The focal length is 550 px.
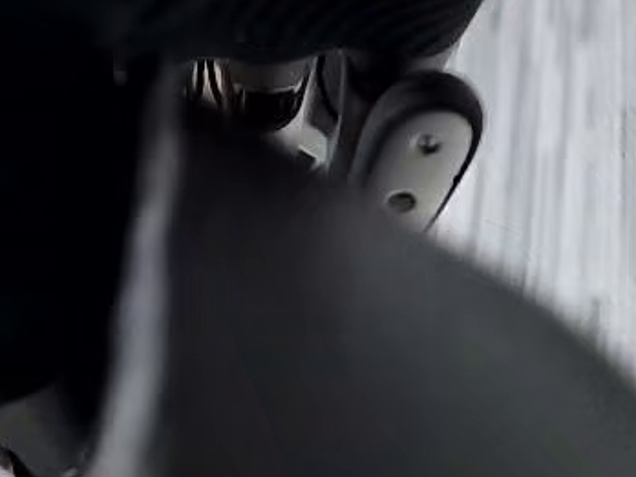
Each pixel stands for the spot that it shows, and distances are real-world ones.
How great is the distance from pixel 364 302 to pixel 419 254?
1.8 cm

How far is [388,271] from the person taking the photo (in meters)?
0.079

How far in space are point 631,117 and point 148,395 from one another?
0.860 meters

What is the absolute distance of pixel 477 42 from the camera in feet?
3.892

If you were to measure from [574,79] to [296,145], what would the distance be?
928 mm

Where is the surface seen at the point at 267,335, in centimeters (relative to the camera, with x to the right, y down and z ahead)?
(-0.6, 1.2, 6.5)

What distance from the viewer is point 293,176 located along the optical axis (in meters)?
0.076

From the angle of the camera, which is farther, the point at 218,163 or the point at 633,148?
the point at 633,148

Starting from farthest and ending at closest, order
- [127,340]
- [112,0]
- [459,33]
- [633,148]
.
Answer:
1. [633,148]
2. [459,33]
3. [127,340]
4. [112,0]

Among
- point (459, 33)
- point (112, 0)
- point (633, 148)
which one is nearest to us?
point (112, 0)

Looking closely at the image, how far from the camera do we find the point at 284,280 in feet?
0.233

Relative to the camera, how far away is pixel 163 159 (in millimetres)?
65

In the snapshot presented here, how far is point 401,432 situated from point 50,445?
5.3 centimetres

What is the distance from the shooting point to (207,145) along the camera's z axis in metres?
0.069

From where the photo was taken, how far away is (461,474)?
70 mm

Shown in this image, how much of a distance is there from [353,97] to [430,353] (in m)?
0.038

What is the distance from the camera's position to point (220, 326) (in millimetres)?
65

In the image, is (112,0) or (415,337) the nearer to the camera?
(112,0)

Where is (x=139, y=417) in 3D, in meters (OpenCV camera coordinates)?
(-0.019, 0.020, 0.056)

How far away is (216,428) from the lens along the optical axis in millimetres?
55

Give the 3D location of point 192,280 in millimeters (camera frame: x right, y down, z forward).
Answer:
(-16, 5, 69)
